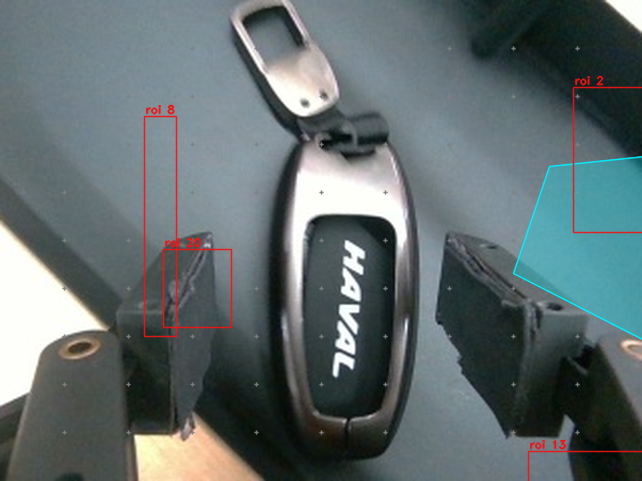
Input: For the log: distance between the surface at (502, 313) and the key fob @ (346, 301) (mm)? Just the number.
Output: 38
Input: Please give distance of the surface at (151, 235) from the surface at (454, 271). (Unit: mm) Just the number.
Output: 87
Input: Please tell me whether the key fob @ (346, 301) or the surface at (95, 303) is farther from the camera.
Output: surface at (95, 303)
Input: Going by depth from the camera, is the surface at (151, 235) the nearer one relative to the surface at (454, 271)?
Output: no
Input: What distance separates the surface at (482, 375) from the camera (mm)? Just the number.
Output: 81
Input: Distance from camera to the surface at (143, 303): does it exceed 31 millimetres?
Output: yes
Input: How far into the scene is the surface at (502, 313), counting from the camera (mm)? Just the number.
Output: 74
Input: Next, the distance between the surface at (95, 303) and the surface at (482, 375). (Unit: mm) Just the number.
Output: 105
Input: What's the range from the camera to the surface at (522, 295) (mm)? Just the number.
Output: 72
